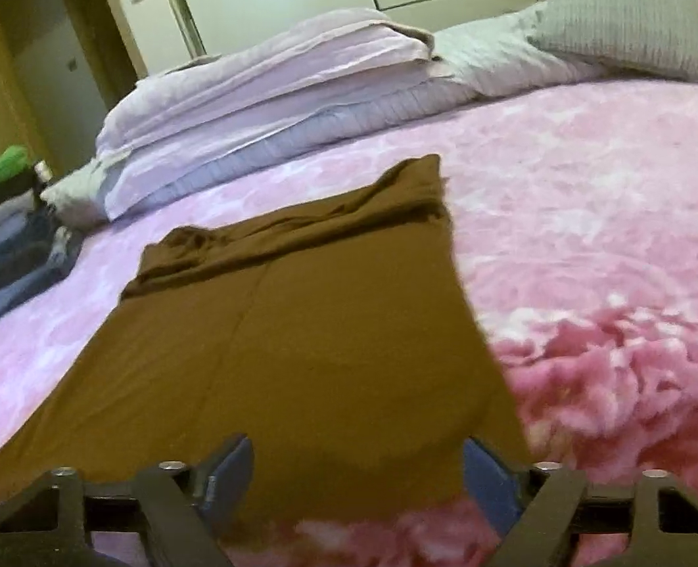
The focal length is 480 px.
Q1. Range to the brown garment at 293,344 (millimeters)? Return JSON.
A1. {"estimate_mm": 372}

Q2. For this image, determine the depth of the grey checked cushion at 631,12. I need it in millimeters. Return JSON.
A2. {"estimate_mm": 772}

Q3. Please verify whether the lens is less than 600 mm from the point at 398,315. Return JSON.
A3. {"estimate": true}

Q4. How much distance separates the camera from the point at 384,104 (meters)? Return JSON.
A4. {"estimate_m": 0.914}

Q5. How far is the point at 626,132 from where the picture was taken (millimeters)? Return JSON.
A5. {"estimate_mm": 602}

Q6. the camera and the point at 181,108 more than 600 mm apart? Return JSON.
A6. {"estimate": true}

